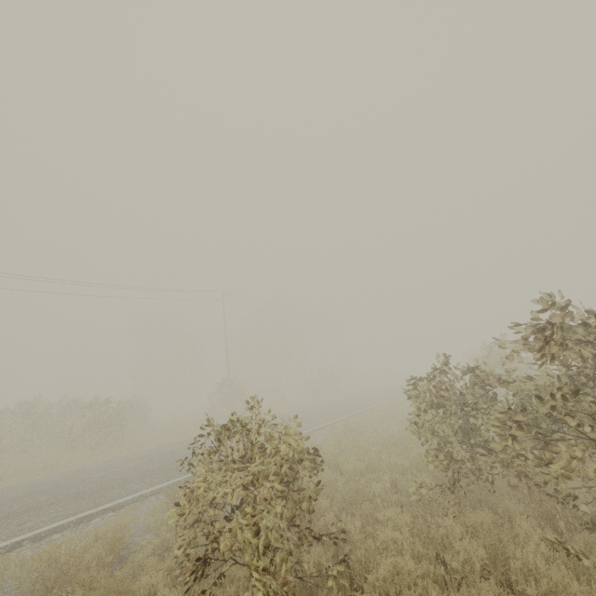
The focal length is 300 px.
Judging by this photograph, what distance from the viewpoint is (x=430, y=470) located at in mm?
7453

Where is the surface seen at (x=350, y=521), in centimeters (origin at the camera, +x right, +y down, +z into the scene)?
(95, 403, 536)

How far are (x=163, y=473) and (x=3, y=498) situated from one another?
4.76 meters

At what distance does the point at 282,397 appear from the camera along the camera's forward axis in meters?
33.6

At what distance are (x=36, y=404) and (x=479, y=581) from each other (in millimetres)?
25537

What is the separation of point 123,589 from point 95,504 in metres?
5.61

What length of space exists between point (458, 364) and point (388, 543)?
384 centimetres

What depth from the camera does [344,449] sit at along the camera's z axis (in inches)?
451

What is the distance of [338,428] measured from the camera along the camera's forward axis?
13.7 meters

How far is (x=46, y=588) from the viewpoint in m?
4.56

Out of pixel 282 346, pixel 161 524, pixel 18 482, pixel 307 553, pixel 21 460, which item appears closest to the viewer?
pixel 307 553

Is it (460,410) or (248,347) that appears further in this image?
(248,347)

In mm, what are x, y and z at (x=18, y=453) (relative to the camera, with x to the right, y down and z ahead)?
(-17989, 10027, 19156)

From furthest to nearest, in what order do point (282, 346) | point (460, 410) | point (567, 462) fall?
point (282, 346)
point (460, 410)
point (567, 462)

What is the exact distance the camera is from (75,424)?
18109 millimetres

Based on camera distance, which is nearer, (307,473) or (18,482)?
(307,473)

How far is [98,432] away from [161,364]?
33.7 meters

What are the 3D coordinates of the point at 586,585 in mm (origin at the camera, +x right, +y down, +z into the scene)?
(3370, 3359, 3484)

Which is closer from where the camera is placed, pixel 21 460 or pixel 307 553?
pixel 307 553

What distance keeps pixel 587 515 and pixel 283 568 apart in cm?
478

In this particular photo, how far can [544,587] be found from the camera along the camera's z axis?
3336 mm
